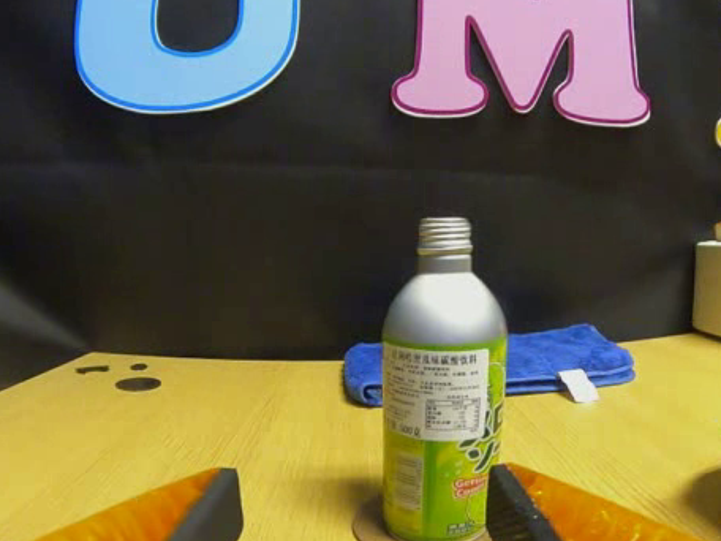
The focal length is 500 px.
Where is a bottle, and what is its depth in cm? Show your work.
Pixel: (445, 321)
Opposite edges: (383, 382), (503, 382)
Apparent span = 503 - 383 = 120 px
Real span ≈ 5.8 cm
Distance = focal length · real span / apparent span = 500 · 5.8 / 120 = 24.2 cm
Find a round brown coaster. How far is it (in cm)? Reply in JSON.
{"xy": [367, 522], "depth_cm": 25.7}
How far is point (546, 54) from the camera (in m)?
0.54
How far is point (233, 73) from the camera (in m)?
0.51
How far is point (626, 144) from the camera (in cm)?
58.1
